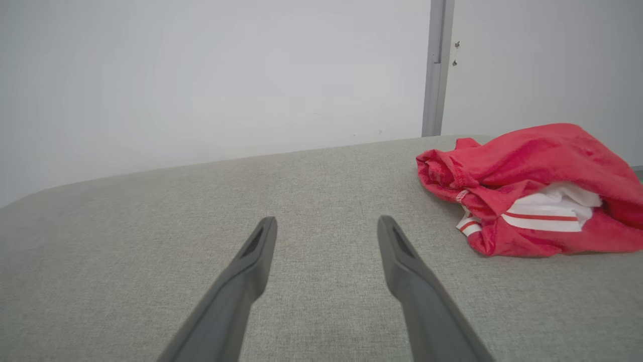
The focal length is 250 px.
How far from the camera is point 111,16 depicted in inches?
19.50

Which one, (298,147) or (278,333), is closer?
(278,333)

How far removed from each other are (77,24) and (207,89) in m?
0.295

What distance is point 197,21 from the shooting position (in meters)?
0.503

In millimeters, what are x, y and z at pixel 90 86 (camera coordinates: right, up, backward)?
(-554, 227, -573)

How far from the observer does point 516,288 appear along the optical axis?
193mm

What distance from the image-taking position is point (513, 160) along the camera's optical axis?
0.237 metres

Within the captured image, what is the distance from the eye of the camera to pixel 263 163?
42.5cm

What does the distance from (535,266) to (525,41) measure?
0.624m

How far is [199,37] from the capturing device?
0.519m

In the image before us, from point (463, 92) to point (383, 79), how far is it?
0.238 meters

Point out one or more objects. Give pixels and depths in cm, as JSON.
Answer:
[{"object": "garment", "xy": [532, 186], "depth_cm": 22.8}]

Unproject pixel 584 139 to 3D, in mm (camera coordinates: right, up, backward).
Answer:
(287, 46, -260)

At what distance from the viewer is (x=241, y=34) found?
518mm

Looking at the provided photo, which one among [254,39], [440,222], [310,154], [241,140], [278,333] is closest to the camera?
[278,333]

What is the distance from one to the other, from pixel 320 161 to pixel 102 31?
562 millimetres

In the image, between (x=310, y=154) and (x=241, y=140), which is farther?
(x=241, y=140)

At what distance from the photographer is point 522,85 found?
0.621 m
